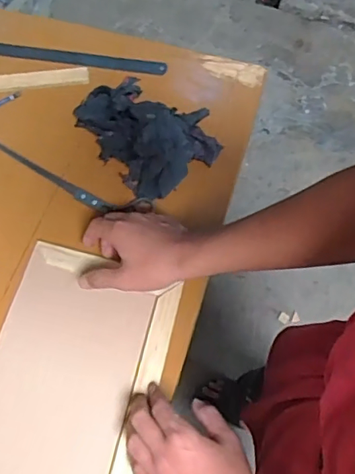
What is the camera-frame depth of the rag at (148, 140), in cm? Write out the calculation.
Edge pixels: (97, 86), (173, 190)
Actual size parallel to the image plane ≈ 19.3 cm
Size in the image = √((173 − 97)² + (190 − 86)²) = 129 px
Focal length ≈ 500 px
Distance from the camera = focal length × actual size / size in the image = 500 × 19.3 / 129 = 74.8 cm
